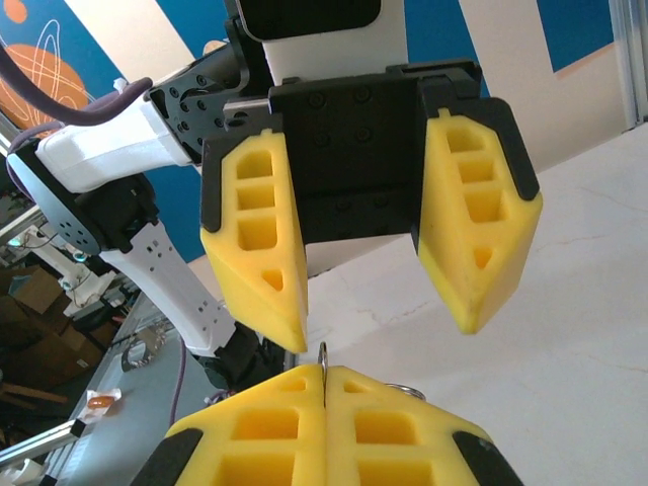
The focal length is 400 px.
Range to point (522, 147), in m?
0.114 m from the camera.
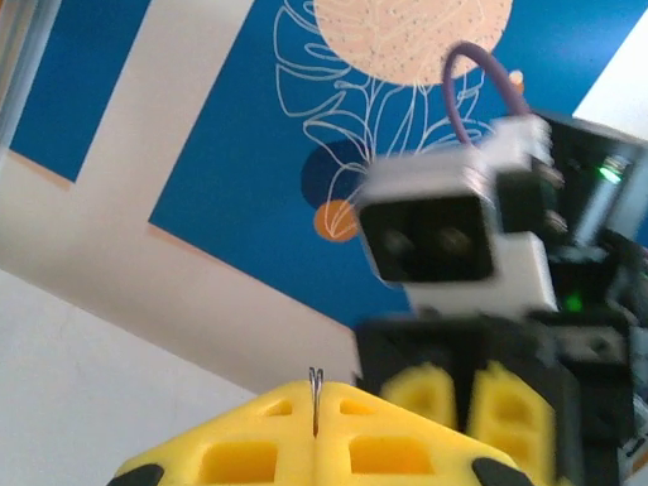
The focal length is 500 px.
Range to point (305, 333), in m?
0.740 m from the camera.
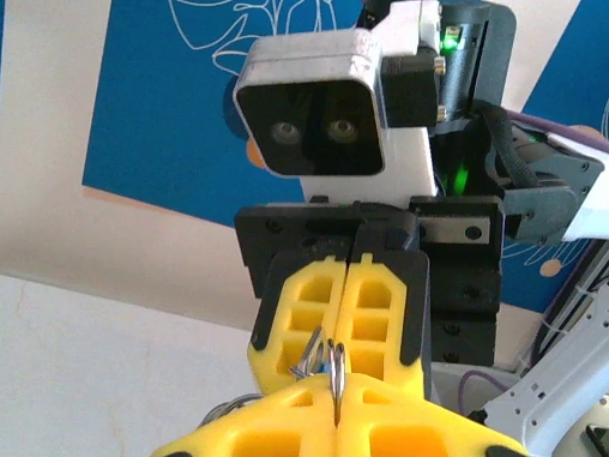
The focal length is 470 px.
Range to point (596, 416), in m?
0.806 m from the camera.
